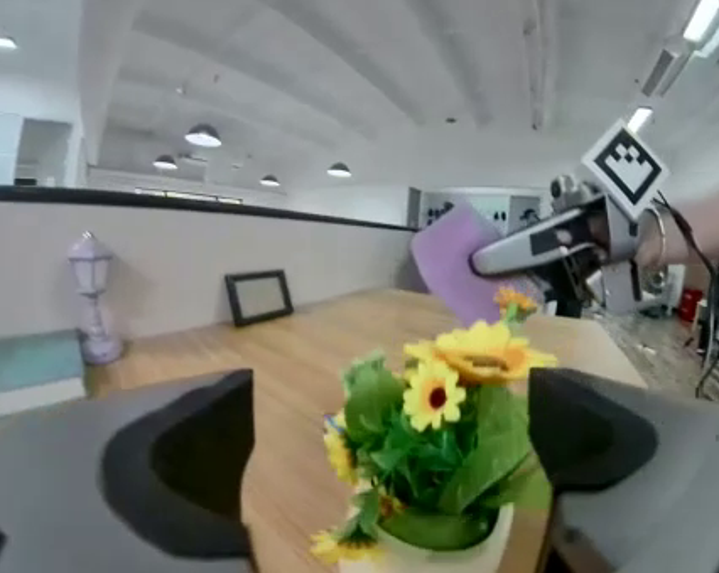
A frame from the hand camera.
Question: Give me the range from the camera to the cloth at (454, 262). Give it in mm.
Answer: Maybe 221 mm.

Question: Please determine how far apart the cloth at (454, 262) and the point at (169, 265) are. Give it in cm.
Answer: About 49.2 cm, straight-line.

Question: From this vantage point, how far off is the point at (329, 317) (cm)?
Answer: Depth: 63.8 cm.

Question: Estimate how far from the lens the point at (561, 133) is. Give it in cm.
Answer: Looks like 343.1 cm.

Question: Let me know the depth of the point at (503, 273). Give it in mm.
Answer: The point at (503, 273) sits about 199 mm away.

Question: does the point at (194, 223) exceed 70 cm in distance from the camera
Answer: no

